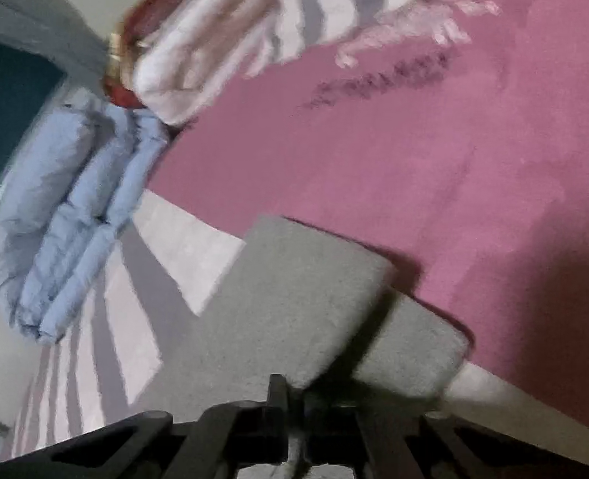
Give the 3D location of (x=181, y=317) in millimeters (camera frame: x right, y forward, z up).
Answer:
(-88, 311, -60)

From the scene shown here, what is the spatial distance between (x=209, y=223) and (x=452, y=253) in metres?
0.26

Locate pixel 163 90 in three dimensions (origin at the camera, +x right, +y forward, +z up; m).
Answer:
(-0.247, 0.729, 0.289)

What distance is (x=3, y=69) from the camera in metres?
1.35

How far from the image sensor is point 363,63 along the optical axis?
316 millimetres

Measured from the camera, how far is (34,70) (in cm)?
141.8

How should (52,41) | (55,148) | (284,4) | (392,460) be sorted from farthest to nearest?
(52,41) > (55,148) > (284,4) > (392,460)

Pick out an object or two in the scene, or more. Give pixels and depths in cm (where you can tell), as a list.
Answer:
- pants (310, 302)
- rolled blue duvet (71, 213): 74.8 cm

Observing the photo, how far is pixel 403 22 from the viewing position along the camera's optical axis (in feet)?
1.00

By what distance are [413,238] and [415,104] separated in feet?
0.33

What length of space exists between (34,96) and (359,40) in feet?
5.42

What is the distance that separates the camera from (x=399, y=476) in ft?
0.20

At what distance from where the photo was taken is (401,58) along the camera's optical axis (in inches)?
10.75

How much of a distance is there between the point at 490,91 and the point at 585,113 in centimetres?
5.8

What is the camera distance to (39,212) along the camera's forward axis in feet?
2.35

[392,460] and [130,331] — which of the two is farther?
[130,331]

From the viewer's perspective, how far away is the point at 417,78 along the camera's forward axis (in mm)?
242
